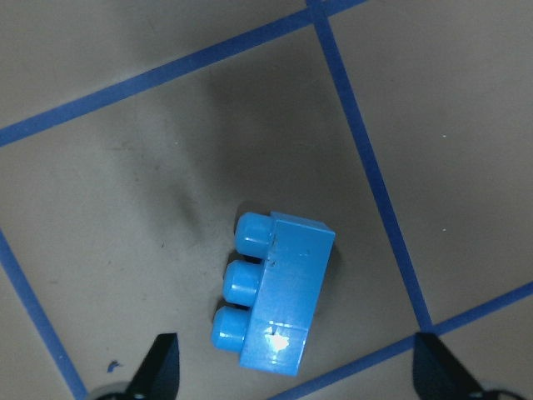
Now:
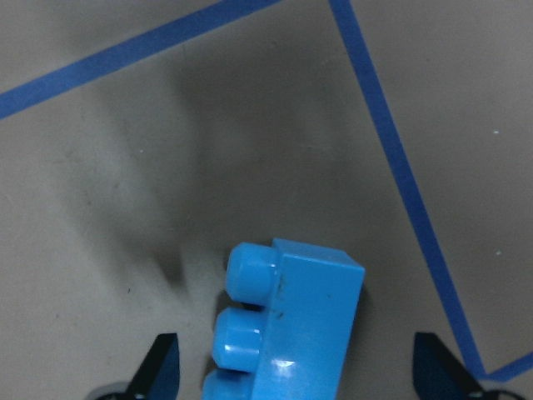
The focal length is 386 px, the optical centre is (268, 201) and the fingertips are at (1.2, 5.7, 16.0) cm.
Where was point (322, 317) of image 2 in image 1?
[302, 267]
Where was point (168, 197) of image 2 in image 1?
[194, 178]
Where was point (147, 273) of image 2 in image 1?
[176, 233]
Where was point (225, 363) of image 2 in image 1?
[231, 298]
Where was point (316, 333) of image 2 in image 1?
[298, 279]
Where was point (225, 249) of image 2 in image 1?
[235, 218]
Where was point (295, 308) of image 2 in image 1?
[284, 259]
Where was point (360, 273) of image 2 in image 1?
[332, 236]
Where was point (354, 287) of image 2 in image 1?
[327, 246]
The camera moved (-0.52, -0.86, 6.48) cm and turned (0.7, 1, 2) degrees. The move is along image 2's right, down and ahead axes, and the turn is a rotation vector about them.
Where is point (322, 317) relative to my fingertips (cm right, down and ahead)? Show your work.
In image 1: (302, 267)
Lens distortion: small
With the camera's turn undone = (302, 267) rotated by (-0.7, -1, -2) degrees = (298, 271)
Disparity in y = 271 - 317 = -46 px
Pixels from centre = 271 - 201 = 70 px
Depth = (focal length * move down - pixels from centre * move ahead) / disparity = (386 * (-0.86) - 70 * 6.48) / (-46) = (-331.96 - 453.6) / (-46) = -785.56 / (-46) = 17.1 cm
Right of the camera = (x - centre x) * depth / focal length = (322 - 268) * 17.1 / 386 = 2.4 cm
Down from the camera = (y - centre y) * depth / focal length = (317 - 201) * 17.1 / 386 = 5.1 cm
From the fingertips = (right, down, depth) - fingertips = (2.4, 5.1, 17.1) - (1.2, 5.7, 16.0) = (1.2, -0.6, 1.1) cm
Between the fingers? maybe
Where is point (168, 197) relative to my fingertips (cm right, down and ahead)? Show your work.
In image 1: (194, 178)
Lens distortion: small
With the camera's turn undone = (194, 178) rotated by (-0.7, -1, -2) degrees = (186, 185)
Disparity in x = 186 - 168 = 18 px
Pixels from centre = 186 - 268 = -82 px
Depth = (focal length * move right - pixels from centre * move ahead) / disparity = (386 * (-0.52) - (-82) * 6.48) / 18 = (-200.72 - (-531.36)) / 18 = 330.64 / 18 = 18.4 cm
Right of the camera = (x - centre x) * depth / focal length = (168 - 268) * 18.4 / 386 = -4.8 cm
Down from the camera = (y - centre y) * depth / focal length = (197 - 201) * 18.4 / 386 = -0.2 cm
From the fingertips = (right, down, depth) - fingertips = (-4.8, -0.2, 18.4) - (1.2, 5.7, 16.0) = (-6.0, -5.9, 2.4) cm
Between the fingers? no
